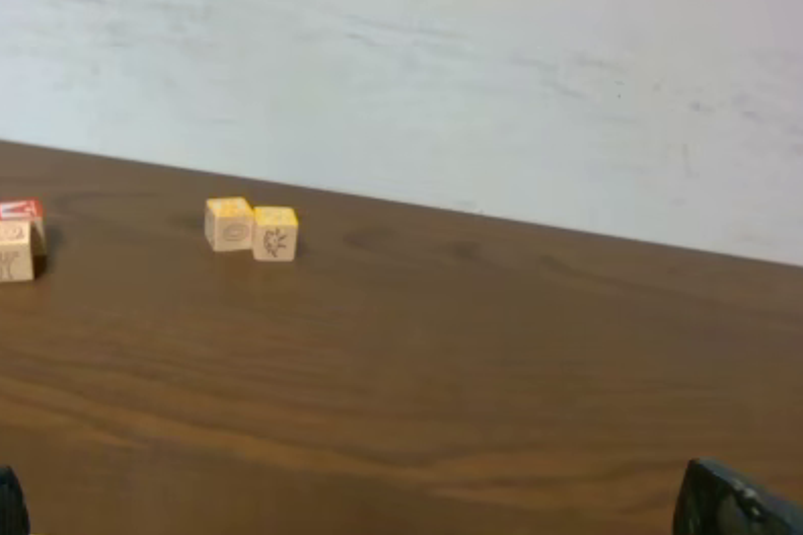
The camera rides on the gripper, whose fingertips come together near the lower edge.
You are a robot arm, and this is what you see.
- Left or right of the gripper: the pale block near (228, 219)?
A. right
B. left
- B.
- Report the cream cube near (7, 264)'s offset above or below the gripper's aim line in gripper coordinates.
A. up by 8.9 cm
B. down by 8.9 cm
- B.
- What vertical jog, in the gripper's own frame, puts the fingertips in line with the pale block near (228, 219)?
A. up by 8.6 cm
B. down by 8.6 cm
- B.
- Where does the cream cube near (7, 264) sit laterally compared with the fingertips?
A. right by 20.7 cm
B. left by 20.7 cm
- B.
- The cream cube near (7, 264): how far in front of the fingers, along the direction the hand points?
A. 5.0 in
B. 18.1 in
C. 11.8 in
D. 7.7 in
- C.
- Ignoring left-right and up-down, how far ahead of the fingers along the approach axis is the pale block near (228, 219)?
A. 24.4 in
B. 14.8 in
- B.
